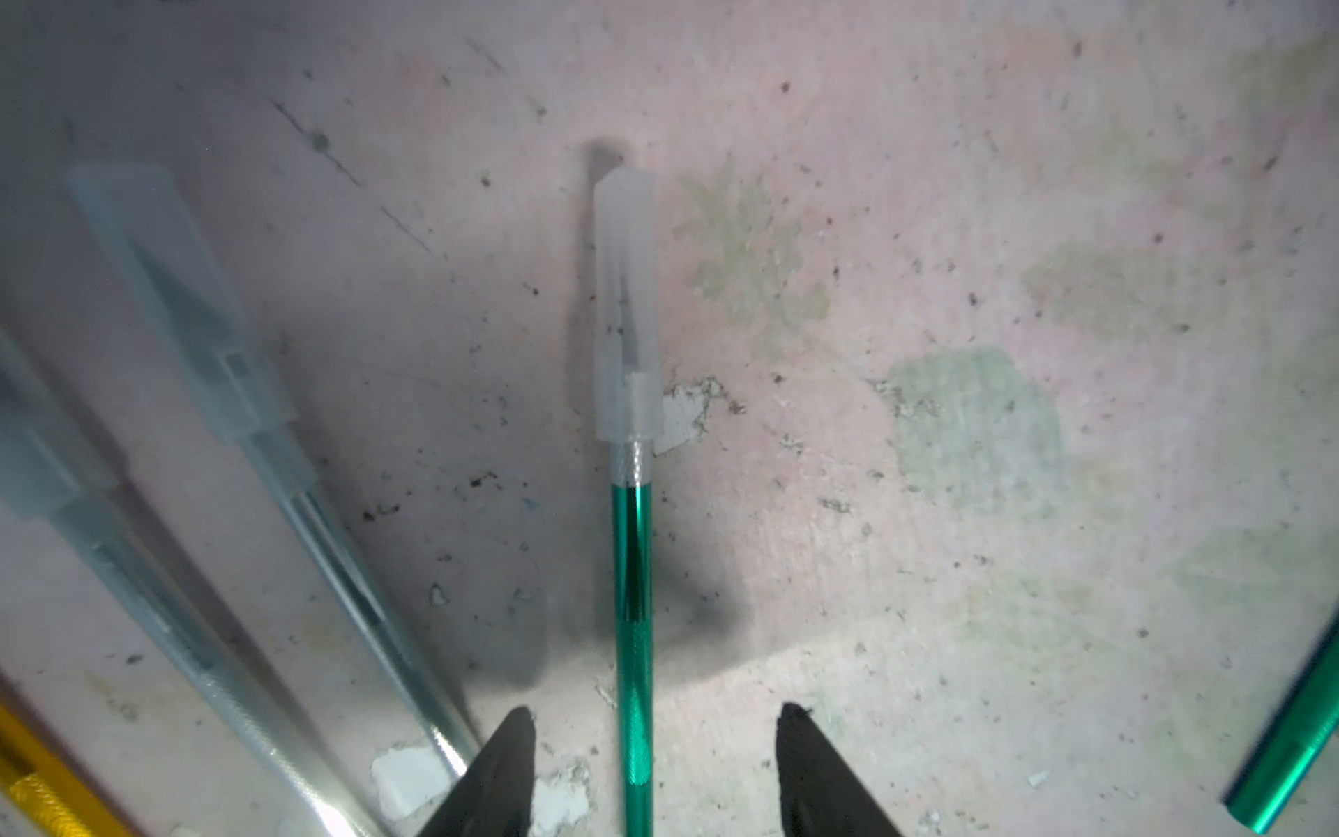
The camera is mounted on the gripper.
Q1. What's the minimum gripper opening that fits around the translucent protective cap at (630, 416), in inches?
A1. 0.4 inches

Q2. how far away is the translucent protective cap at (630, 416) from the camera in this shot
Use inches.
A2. 3.4 inches

